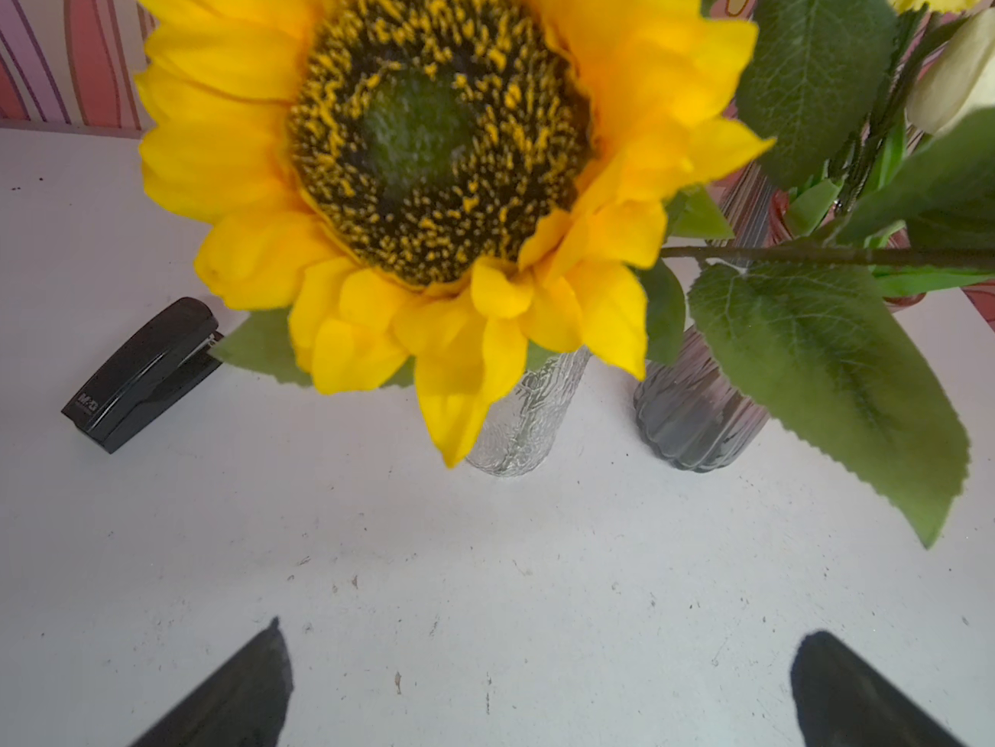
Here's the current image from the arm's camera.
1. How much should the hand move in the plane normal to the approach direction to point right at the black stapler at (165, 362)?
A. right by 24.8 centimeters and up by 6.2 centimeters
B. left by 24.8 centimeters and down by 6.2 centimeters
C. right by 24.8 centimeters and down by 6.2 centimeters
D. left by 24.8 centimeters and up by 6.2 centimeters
B.
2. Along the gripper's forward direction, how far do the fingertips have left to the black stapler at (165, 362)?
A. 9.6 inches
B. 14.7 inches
A.
